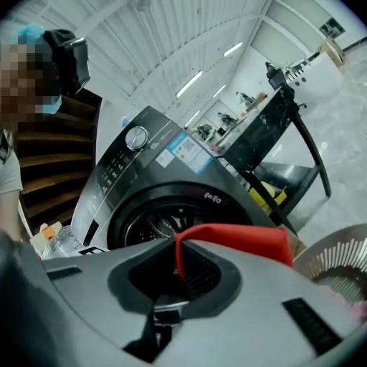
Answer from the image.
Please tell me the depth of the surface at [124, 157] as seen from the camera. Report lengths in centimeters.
26.5
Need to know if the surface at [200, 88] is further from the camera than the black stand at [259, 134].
Yes.
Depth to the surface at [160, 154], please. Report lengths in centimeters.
26.6
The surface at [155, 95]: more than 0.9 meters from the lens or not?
Yes.
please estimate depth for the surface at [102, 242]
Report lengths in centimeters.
28.8
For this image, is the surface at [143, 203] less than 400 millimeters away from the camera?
Yes.
